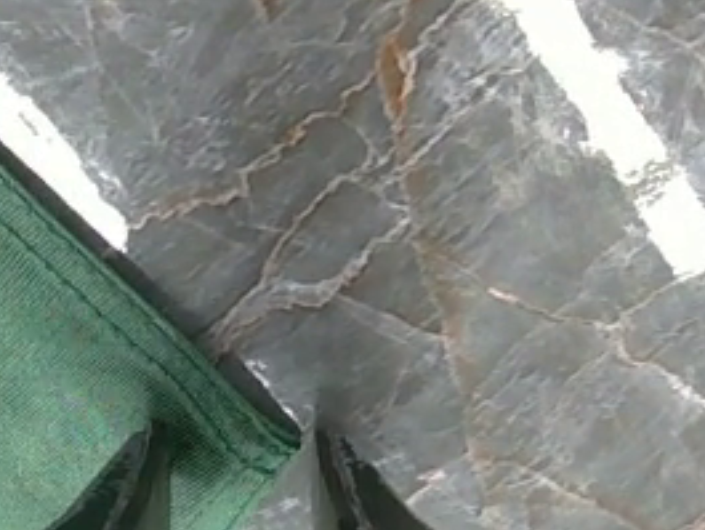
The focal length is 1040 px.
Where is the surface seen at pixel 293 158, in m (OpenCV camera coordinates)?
(-0.007, -0.013, 0.130)

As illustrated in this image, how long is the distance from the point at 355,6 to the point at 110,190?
0.04 m

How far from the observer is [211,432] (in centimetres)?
14.7

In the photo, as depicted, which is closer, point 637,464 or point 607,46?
point 607,46

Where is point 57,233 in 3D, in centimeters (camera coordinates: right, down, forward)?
(-3.9, -0.4, 13.4)

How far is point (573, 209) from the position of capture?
5.30 inches

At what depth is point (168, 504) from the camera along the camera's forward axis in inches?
5.43

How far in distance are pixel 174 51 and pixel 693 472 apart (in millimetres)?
94

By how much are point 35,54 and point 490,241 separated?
6.1 centimetres

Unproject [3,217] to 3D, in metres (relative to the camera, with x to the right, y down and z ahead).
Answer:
(-0.045, -0.006, 0.132)

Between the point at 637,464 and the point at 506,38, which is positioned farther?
the point at 637,464

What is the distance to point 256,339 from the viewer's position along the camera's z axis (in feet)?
0.47

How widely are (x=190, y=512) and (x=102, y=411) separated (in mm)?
21

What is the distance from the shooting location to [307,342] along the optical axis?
0.14 meters

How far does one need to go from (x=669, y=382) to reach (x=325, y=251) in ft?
0.17

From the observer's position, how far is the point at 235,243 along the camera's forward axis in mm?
135

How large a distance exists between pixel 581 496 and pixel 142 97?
8.5 centimetres

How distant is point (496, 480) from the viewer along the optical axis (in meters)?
0.15

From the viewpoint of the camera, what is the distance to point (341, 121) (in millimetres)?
129

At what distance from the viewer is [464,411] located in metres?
0.15
